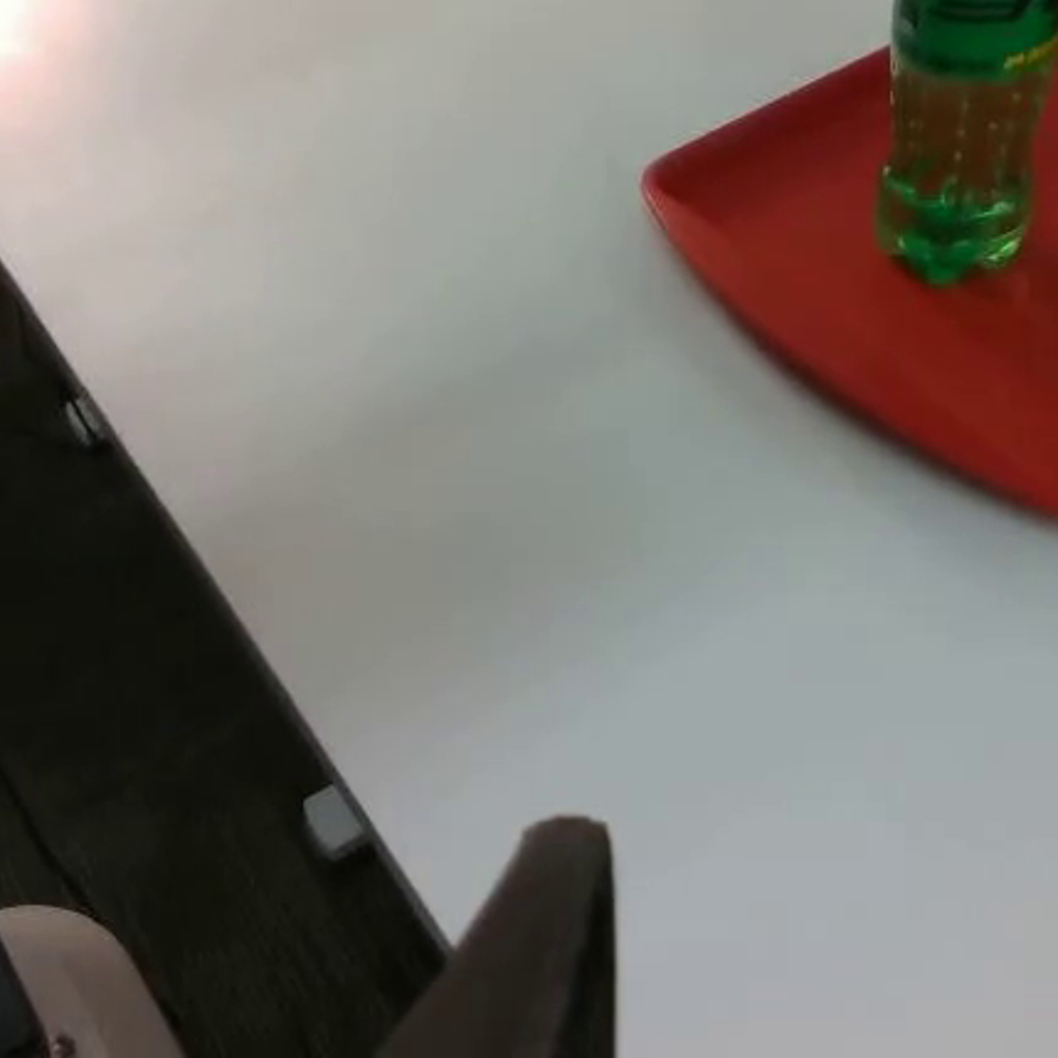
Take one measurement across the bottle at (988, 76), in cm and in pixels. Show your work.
Real size: about 5.5 cm
Edge pixels: (894, 69), (1048, 82)
Size in the image = sqrt((1048 - 894)^2 + (82 - 69)^2) = 155 px
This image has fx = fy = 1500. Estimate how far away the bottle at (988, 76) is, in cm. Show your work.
Distance = focal length * real size / size in the image = 1500 * 5.5 / 155 = 53.2 cm
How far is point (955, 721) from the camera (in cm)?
46.4
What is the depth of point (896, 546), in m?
0.514
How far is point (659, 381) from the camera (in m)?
0.573
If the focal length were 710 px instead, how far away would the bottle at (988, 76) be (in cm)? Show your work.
Distance = focal length * real size / size in the image = 710 * 5.5 / 155 = 25.2 cm
